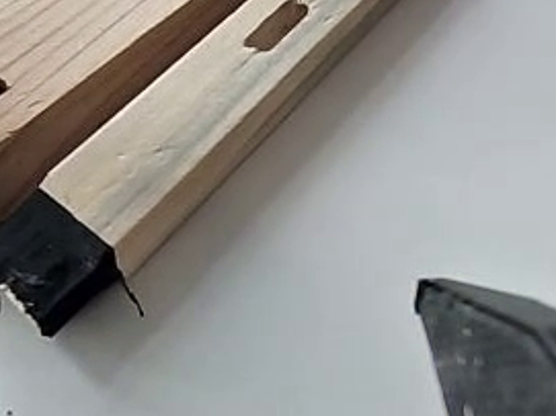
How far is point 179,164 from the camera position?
0.173 metres

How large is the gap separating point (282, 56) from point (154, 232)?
7.2cm

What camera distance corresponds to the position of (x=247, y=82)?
0.640ft

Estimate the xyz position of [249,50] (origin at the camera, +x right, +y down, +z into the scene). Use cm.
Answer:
(-1.0, -5.0, 20.4)

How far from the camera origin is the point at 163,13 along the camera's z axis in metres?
0.208

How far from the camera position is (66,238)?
6.26 inches

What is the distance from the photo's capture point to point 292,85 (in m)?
0.203

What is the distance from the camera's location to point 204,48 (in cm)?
20.5

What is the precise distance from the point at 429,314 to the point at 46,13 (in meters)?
0.174

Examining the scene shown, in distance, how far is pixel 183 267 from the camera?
0.175 m

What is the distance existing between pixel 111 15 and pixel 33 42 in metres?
0.027

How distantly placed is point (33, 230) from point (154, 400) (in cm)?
5.5

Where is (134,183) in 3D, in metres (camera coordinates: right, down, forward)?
(-0.040, -0.007, 0.169)

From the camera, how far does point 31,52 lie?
199 millimetres

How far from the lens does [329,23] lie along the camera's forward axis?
211mm

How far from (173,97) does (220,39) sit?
0.101ft

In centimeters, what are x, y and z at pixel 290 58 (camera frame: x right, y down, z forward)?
(0.3, -4.7, 20.2)

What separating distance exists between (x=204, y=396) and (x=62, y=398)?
36 mm
